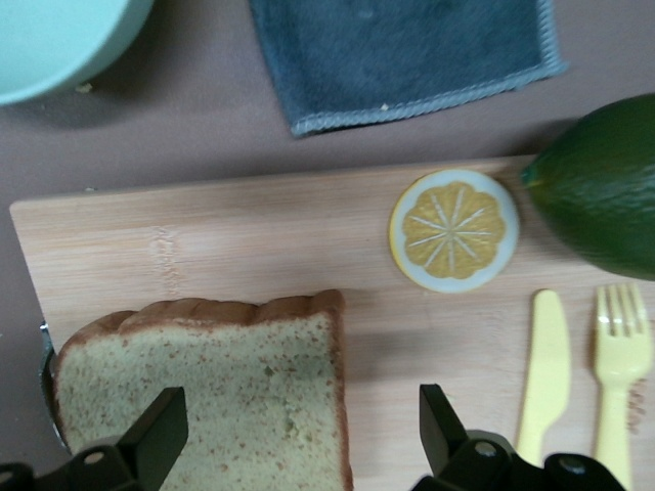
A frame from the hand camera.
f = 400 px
Query: How far does the camera sit from the surface at (67, 459)?
(1) 23.5 cm (2) 47.2 cm
Result: (1)
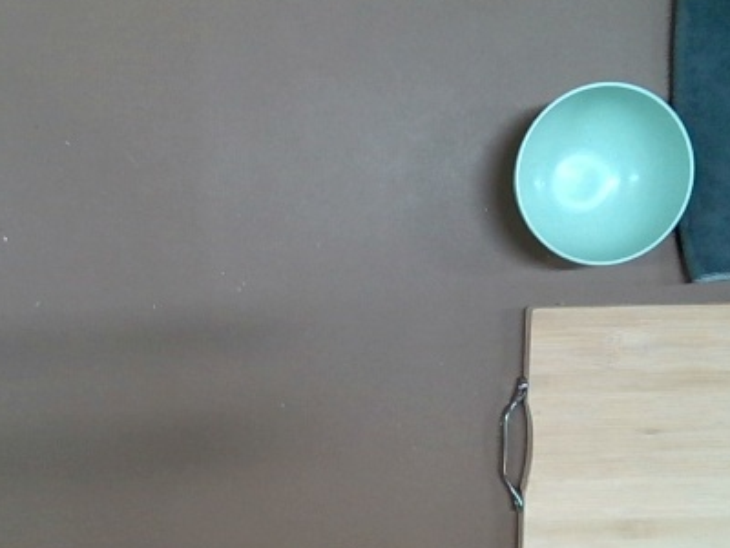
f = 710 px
Query: How far does the camera sit from the surface at (307, 263)?
(1) 123.4 cm (2) 58.8 cm
Result: (2)
